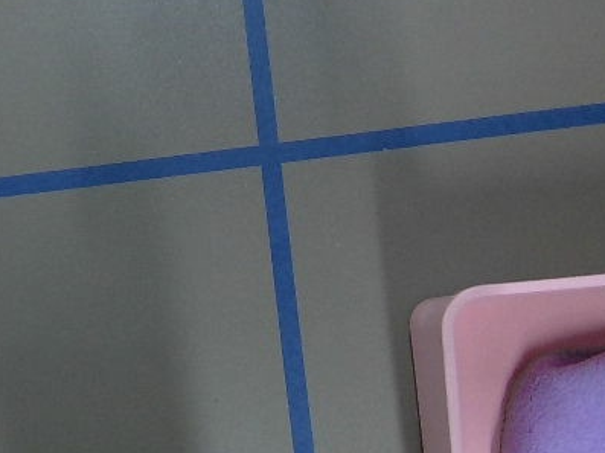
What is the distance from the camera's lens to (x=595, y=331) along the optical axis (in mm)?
349

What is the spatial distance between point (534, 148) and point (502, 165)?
18mm

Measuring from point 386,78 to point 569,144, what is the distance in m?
0.09

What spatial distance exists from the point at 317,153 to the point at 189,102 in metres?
0.07

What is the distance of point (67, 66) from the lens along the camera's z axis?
347 mm

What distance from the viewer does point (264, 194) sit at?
34.9 cm

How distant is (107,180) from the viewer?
34.5cm

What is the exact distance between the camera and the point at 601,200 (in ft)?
1.17

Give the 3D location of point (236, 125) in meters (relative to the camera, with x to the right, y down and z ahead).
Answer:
(-0.033, -0.050, 0.350)

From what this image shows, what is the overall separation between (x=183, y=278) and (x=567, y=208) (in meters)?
0.19

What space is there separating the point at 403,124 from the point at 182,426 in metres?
0.18

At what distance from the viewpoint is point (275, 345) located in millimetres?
345

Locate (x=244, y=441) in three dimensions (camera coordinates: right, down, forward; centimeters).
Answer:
(-2.8, 10.5, 34.1)

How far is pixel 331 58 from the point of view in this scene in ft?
1.16

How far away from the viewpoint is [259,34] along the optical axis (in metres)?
0.35

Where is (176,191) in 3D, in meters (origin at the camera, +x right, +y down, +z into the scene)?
(-0.063, -0.017, 0.347)

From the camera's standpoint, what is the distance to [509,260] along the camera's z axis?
354 mm

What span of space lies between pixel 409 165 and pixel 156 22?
145mm
